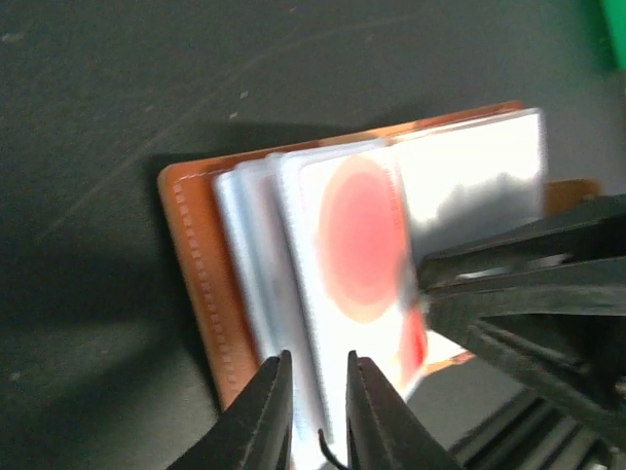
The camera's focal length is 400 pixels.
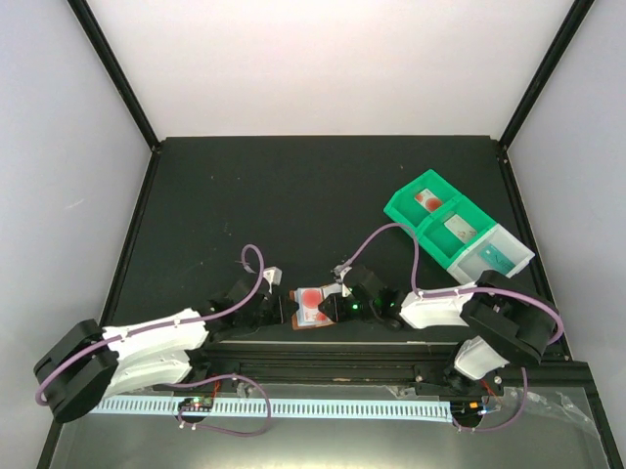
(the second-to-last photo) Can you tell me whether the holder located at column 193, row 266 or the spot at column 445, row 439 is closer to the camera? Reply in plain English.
The closer one is the holder located at column 193, row 266.
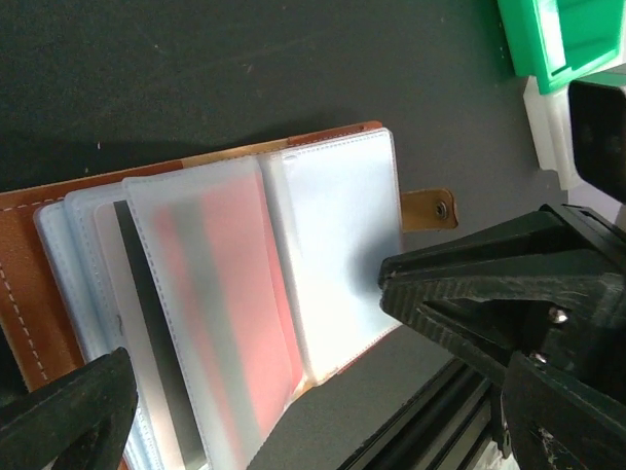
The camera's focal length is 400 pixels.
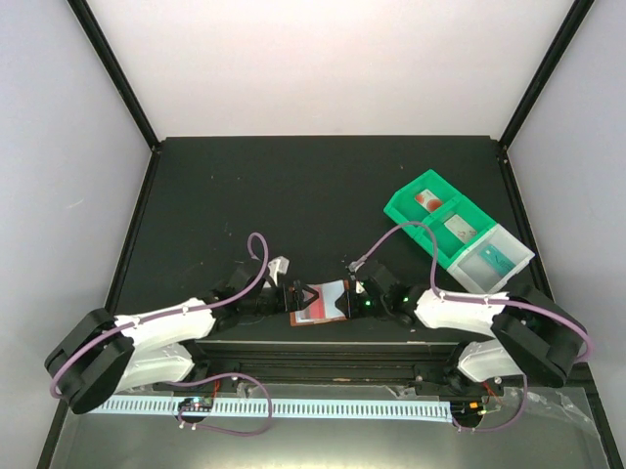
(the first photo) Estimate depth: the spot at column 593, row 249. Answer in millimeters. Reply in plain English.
I'd estimate 143 millimeters.
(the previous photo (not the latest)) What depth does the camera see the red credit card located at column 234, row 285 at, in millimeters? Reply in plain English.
Roughly 127 millimeters from the viewpoint.
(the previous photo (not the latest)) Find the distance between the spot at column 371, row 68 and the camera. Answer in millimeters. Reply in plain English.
Looks like 208 millimeters.
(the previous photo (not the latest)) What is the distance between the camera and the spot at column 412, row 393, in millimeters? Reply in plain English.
Somewhere near 242 millimeters.
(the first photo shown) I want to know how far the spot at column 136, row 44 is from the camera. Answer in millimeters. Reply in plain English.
It's about 104 millimeters away.
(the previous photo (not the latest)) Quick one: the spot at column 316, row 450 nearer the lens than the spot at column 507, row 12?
yes
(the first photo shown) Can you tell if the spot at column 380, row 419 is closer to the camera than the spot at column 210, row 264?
yes
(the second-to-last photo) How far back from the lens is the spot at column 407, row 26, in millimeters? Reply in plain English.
Depth: 235 millimeters.
